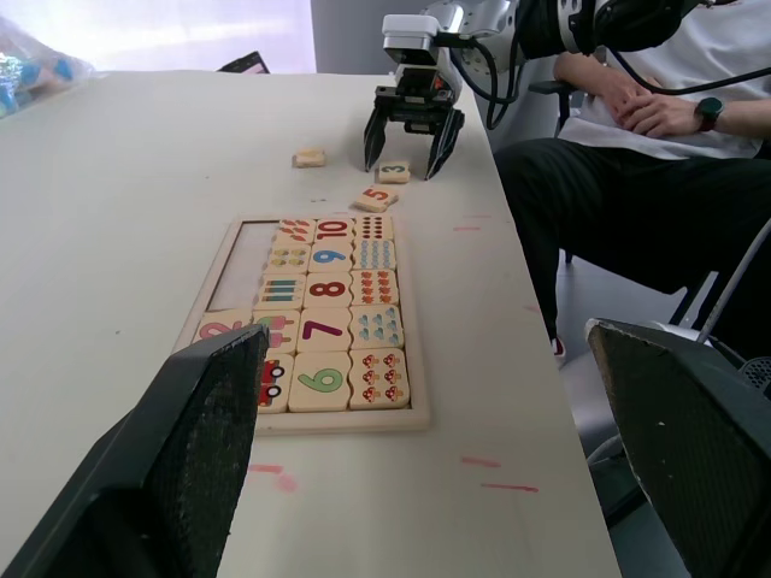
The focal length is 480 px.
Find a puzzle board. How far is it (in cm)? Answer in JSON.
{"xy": [322, 279], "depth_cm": 30.0}
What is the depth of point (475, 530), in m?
0.178
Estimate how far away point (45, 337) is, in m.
0.260
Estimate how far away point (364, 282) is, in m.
0.298
